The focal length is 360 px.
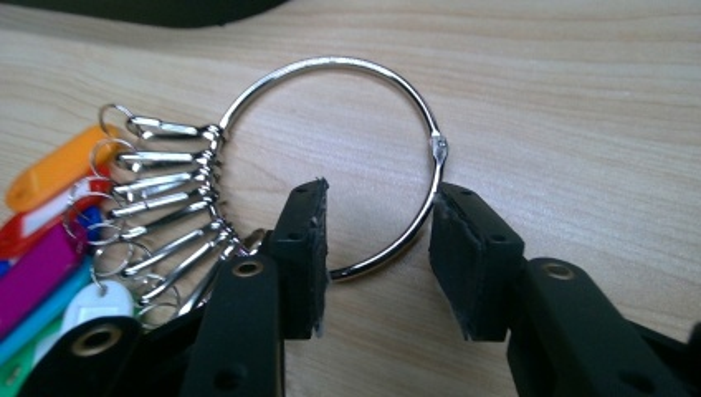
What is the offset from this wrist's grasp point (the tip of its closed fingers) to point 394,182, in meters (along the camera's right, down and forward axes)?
(0.006, -0.012, 0.012)

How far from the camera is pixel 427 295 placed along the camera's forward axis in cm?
11.0

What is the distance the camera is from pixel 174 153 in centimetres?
13.6

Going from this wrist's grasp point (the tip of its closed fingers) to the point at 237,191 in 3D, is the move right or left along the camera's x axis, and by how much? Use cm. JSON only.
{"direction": "left", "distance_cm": 5.0}

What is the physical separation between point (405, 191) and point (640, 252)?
73mm

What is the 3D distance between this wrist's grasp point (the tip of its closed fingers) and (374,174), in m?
0.020

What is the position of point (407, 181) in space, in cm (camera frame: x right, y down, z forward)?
(2.0, -0.6, 12.4)

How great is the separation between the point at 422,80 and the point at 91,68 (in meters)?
0.148

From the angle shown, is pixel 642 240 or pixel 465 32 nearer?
pixel 642 240

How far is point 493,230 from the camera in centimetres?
7.2

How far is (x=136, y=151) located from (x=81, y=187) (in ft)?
0.076

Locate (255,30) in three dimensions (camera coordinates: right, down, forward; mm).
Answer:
(-42, -74, 158)

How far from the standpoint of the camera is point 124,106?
152 mm

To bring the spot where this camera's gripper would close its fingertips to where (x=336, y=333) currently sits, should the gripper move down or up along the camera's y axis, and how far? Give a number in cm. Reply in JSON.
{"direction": "down", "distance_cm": 3.5}

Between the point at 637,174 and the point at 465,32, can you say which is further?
the point at 465,32

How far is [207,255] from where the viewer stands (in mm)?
122

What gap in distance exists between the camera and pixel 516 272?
7.0 cm

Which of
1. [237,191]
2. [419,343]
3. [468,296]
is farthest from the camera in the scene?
[237,191]

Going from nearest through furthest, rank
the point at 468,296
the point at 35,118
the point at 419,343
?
the point at 468,296 < the point at 419,343 < the point at 35,118

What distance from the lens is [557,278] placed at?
0.066 meters

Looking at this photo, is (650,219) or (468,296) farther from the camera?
(650,219)

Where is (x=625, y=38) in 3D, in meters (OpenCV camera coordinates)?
(0.104, -0.060, 0.135)

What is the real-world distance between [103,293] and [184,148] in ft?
0.191

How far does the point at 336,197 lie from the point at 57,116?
131 mm

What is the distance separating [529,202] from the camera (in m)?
0.116

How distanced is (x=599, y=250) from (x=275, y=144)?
0.113 meters

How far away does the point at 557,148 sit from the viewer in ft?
0.401
